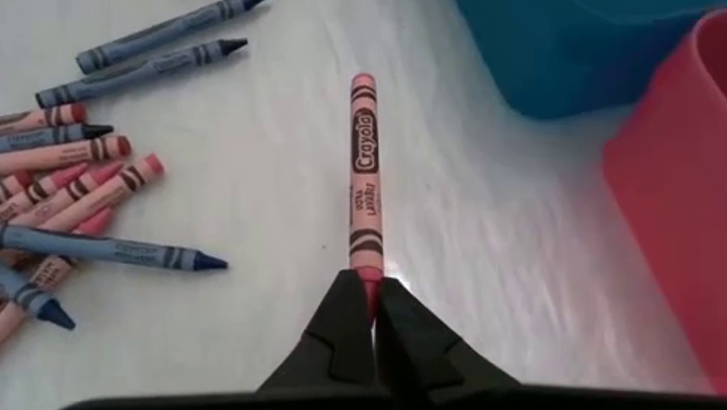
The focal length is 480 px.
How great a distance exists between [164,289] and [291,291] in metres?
0.045

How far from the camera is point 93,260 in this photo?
0.171 metres

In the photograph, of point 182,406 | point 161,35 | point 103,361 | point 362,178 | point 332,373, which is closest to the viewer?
point 182,406

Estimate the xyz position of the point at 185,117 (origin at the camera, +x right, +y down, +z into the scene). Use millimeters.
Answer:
(-75, -37, 198)

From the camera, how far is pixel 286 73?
212 millimetres

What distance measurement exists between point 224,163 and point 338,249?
5.8cm

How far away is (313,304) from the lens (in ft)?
0.555

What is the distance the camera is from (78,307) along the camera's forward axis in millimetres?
162

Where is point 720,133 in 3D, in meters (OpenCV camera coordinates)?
(0.103, -0.021, 0.149)

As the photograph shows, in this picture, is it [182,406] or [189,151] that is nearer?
[182,406]

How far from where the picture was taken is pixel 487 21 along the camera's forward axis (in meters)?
0.217

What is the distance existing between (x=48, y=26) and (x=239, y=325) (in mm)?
169

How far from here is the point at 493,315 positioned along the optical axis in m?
0.175

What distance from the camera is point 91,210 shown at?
6.84 inches

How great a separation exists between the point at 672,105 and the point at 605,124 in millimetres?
53

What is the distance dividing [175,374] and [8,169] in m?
0.108

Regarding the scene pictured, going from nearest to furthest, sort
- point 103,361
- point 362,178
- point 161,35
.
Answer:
point 362,178, point 103,361, point 161,35

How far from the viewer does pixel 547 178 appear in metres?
0.203

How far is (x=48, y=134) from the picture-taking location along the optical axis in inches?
7.21

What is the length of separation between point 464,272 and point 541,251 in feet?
0.105

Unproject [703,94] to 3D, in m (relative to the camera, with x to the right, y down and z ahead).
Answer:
(0.100, -0.032, 0.151)

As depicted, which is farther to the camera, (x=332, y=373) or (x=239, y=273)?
(x=239, y=273)
